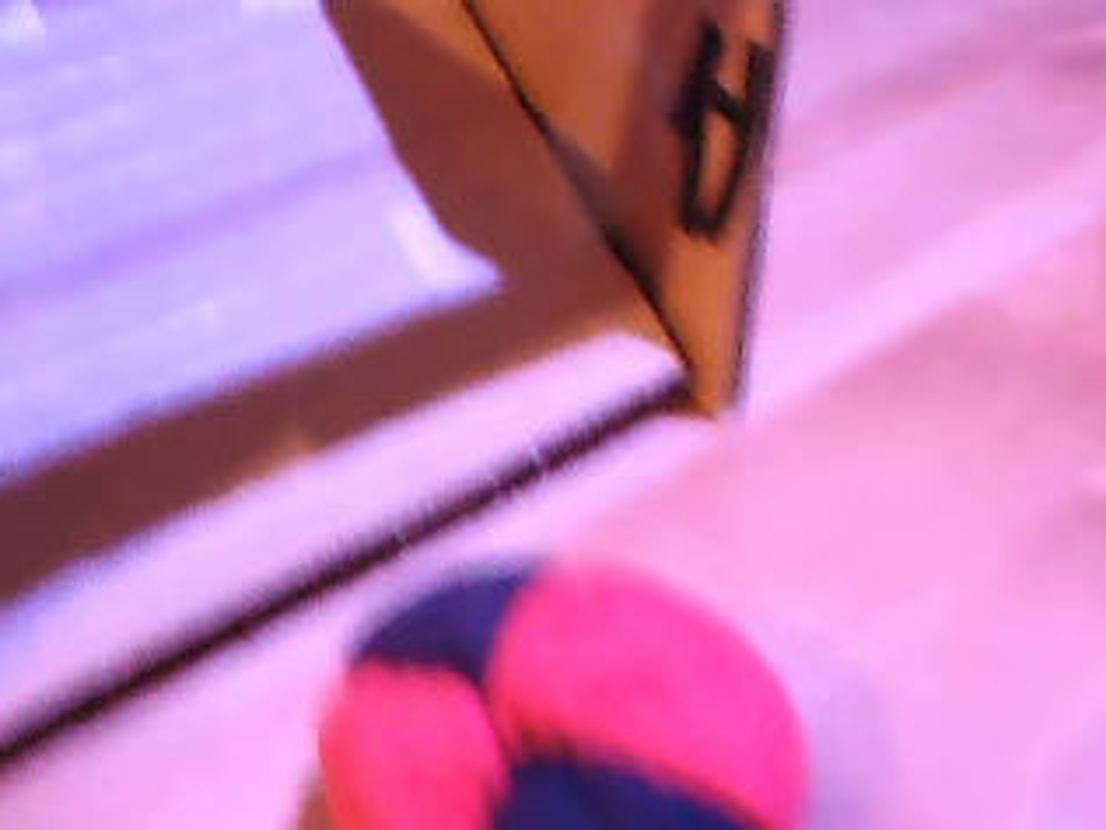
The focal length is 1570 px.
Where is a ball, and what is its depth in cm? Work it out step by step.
Position in the image: (565, 779)
Edges: (331, 803), (801, 756)
Apparent size = sqrt((801 - 331)^2 + (803 - 756)^2) = 472 px
Actual size ≈ 5.6 cm
Depth = focal length * actual size / apparent size = 1570 * 5.6 / 472 = 18.6 cm
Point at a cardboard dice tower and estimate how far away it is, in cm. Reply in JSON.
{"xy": [176, 155], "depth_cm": 24.3}
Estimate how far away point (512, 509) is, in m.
0.252
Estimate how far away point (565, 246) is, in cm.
27.0
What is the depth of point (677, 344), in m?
0.272
